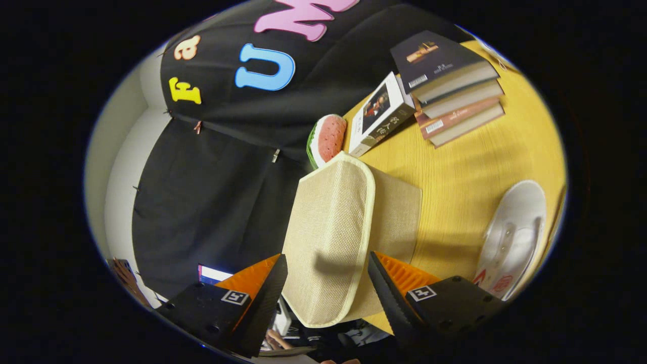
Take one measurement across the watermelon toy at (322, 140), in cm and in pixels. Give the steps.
Real size ≈ 13.5 cm
Opposite edges: (308, 138), (343, 145)
Size in the image = √((343 - 308)² + (145 - 138)²) = 36 px
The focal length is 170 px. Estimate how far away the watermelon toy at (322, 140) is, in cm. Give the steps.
Distance = focal length · real size / size in the image = 170 · 13.5 / 36 = 63.8 cm
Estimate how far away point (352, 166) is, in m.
0.20
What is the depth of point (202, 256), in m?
0.86
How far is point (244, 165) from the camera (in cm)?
108.4
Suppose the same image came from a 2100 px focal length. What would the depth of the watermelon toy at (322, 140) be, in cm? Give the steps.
Distance = focal length · real size / size in the image = 2100 · 13.5 / 36 = 787.5 cm
